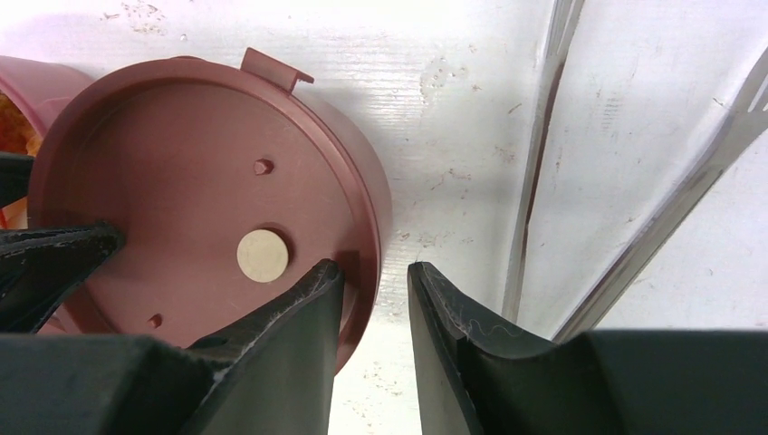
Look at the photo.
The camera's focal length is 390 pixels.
TCP to the maroon lid along tool axis	3.4 cm
